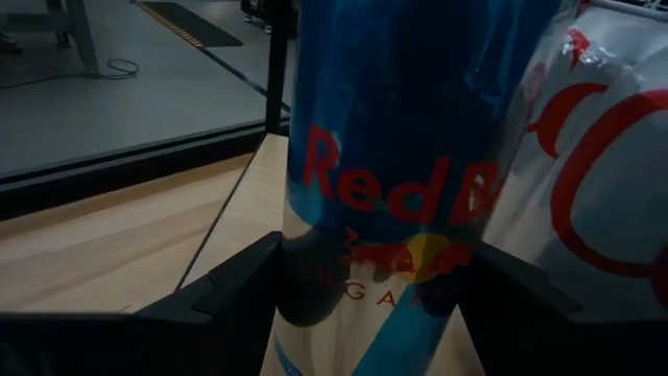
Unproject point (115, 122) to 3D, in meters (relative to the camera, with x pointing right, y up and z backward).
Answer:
(-1.142, 0.354, -1.732)

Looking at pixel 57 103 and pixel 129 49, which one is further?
pixel 129 49

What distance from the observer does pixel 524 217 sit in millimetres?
112

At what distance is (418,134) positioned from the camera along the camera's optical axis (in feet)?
0.205

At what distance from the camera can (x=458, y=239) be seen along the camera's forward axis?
7.4 centimetres

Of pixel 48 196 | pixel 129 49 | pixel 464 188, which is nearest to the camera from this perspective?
pixel 464 188

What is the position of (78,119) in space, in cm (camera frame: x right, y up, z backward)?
(-129.9, 36.1, -168.7)

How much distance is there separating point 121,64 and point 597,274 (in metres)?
2.790

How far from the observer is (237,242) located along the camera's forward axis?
0.157 meters

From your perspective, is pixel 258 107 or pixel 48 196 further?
pixel 258 107

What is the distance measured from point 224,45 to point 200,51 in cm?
28.6

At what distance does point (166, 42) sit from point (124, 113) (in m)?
1.217

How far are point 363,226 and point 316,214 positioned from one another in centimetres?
1.1

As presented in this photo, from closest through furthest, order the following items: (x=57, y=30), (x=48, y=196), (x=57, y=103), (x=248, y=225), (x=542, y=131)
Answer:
(x=542, y=131), (x=248, y=225), (x=48, y=196), (x=57, y=103), (x=57, y=30)

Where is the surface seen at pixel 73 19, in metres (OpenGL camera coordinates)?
(-1.506, 0.985, -1.917)

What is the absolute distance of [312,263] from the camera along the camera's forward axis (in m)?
0.080

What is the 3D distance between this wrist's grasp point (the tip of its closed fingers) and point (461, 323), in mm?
74

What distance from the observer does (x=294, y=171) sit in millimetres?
78

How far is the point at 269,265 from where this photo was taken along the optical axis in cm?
8.7

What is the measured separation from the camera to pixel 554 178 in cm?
10.2

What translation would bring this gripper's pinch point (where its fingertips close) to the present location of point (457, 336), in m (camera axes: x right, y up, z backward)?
(0.042, -0.044, -0.036)

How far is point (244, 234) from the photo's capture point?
0.162 metres

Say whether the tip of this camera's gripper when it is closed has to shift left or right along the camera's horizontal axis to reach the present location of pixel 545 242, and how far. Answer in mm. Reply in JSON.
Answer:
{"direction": "right", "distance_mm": 53}

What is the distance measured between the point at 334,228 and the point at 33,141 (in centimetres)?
197.3

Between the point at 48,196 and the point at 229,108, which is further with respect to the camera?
the point at 229,108

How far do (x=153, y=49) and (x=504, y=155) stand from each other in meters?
3.063

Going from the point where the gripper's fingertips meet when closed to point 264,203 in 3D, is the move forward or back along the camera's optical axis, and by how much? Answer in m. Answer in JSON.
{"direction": "forward", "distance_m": 0.073}
